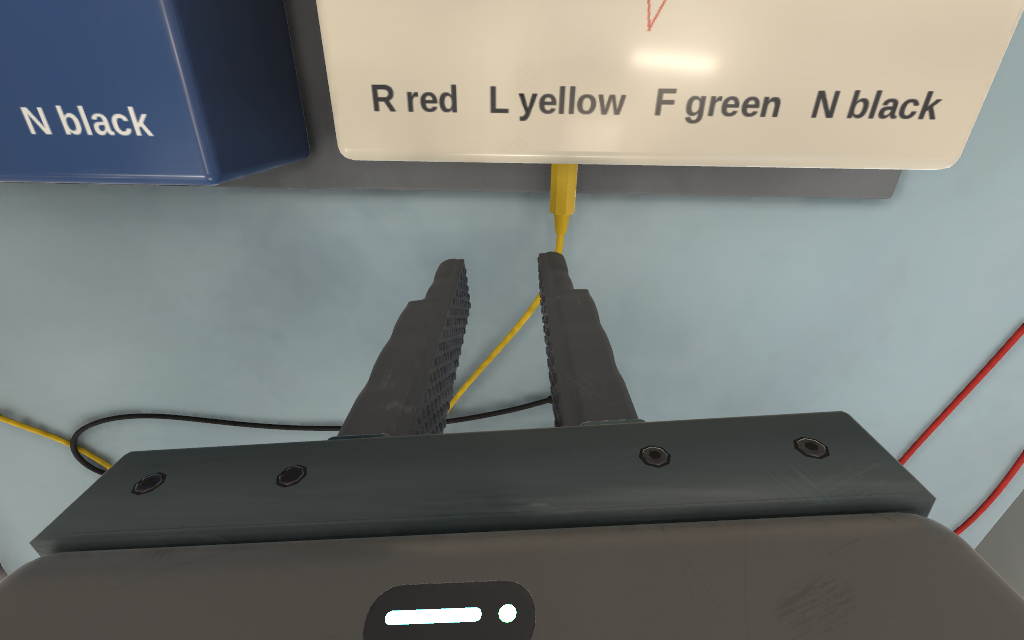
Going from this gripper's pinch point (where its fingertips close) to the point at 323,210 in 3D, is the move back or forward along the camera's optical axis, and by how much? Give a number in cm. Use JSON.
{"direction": "forward", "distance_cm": 5.6}

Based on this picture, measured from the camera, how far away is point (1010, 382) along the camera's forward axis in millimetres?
302

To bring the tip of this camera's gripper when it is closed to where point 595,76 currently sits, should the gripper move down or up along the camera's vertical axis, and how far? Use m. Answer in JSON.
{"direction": "up", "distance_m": 0.061}

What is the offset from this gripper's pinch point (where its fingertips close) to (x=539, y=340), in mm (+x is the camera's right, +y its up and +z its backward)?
(22, -32, -91)

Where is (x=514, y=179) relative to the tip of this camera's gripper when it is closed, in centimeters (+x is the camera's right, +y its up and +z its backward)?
(0.5, 5.8, -3.8)

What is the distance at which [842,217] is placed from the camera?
0.843ft

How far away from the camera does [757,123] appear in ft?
0.500

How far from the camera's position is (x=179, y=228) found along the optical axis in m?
0.271

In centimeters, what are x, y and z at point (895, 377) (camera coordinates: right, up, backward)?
(25.7, -3.9, -30.3)

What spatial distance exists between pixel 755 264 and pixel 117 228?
38.4cm

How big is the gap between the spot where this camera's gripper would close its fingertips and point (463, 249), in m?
0.073

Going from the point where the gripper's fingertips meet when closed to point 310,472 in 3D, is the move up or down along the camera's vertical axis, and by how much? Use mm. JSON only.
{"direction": "down", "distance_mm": 43}

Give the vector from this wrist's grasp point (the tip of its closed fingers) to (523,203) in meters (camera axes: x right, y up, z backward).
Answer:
(0.010, 0.048, -0.051)

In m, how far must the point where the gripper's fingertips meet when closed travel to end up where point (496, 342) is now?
0.098

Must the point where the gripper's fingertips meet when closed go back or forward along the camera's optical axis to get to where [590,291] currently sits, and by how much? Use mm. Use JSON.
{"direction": "forward", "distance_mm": 74}

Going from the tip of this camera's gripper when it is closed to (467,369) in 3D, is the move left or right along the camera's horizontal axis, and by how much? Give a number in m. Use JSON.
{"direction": "left", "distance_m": 0.027}

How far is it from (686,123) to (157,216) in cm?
29.3

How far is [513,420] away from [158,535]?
0.272 m

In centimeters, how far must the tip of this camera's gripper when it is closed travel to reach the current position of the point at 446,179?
7.7

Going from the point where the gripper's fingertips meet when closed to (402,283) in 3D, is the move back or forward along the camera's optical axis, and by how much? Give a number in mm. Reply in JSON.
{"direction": "forward", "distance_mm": 75}
